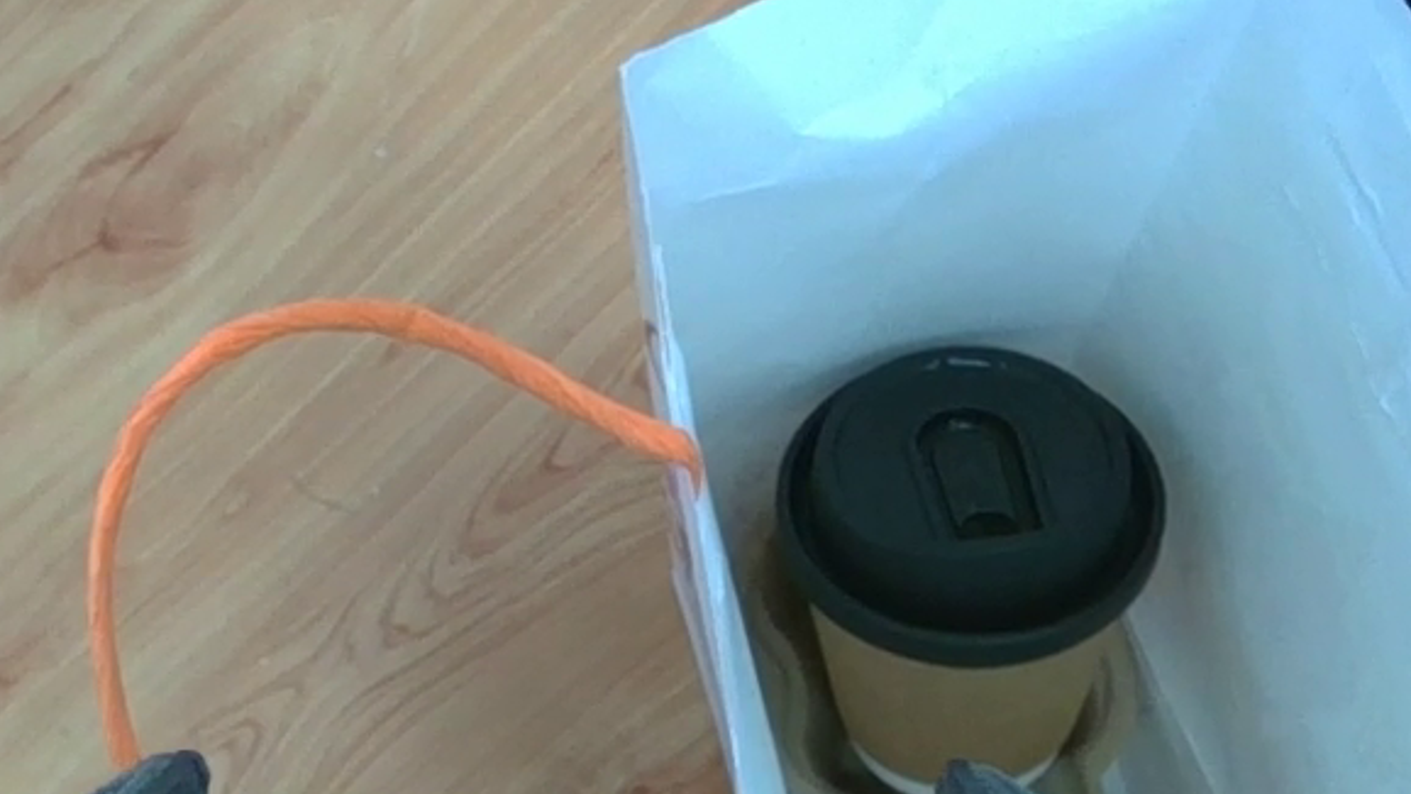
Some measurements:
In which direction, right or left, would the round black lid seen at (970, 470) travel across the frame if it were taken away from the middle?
right
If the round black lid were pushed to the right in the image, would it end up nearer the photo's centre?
no
